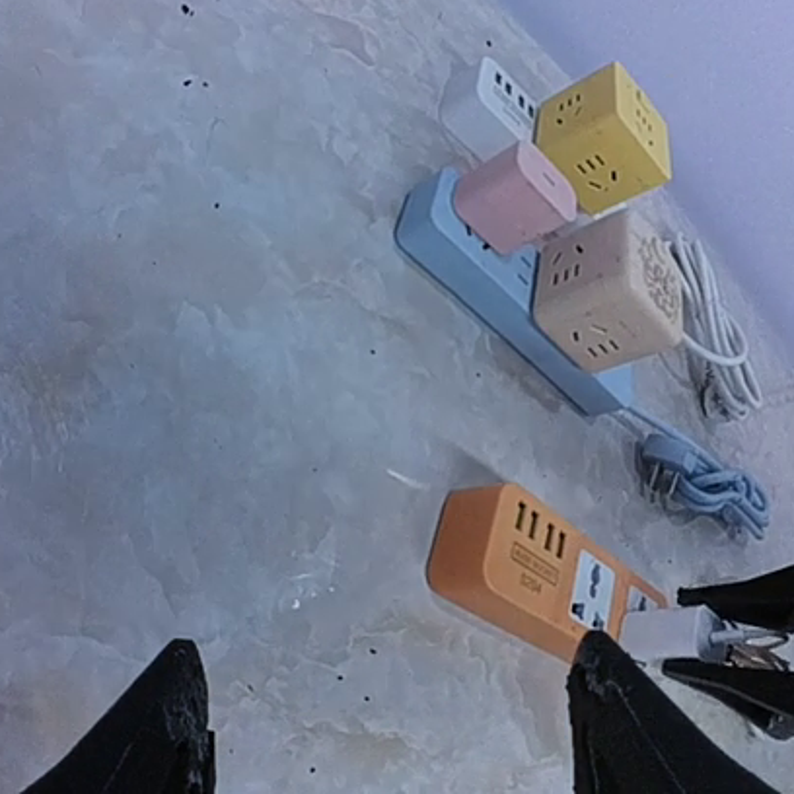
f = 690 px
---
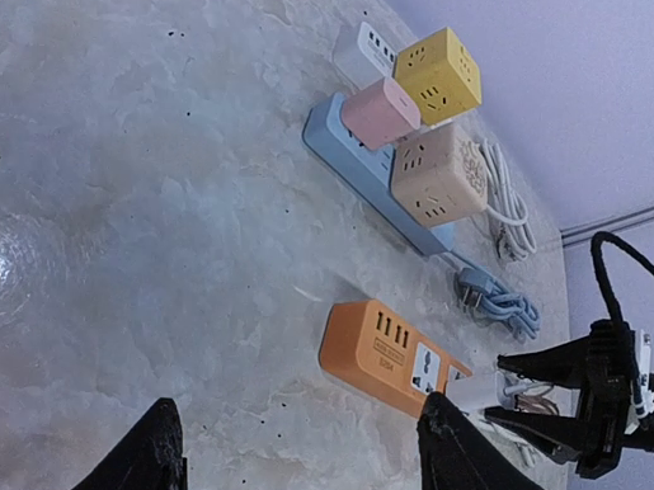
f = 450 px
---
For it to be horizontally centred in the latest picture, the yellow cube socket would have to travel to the left.
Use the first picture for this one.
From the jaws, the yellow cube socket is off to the right as seen in the photo.
